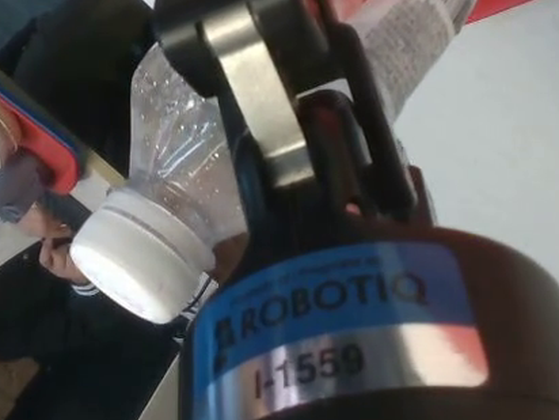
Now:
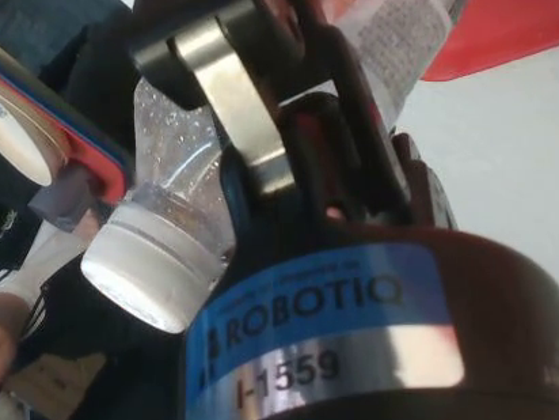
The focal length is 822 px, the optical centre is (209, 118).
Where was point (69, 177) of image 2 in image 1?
[18, 165]
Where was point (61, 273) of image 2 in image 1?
[1, 271]
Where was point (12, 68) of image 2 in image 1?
out of view
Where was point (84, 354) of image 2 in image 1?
[18, 357]
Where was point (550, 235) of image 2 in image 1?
[532, 204]
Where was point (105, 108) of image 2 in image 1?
[54, 99]
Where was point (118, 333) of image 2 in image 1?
[58, 334]
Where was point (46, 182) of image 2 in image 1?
out of view
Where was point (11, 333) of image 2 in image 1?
out of view
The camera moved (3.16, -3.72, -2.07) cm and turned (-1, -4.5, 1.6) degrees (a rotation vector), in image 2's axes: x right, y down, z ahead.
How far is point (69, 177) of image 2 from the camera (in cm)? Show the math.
Match in image 1: (18, 165)
Lens distortion: small
Without the rotation = (18, 165) rotated by (1, 4.5, -1.6) degrees = (86, 154)
Disparity in y = 154 - 177 = -23 px
Pixels from centre = 154 - 118 = 36 px
Depth = (focal length × move down - pixels from centre × move ahead) / disparity = (822 × (-3.72) - 36 × (-2.07)) / (-23) = (-3057.84 - (-74.52)) / (-23) = -2983.32 / (-23) = 129.7 cm
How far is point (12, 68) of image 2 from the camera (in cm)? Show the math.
Match in image 1: out of view, so can't triangulate
Depth ≈ 120.8 cm
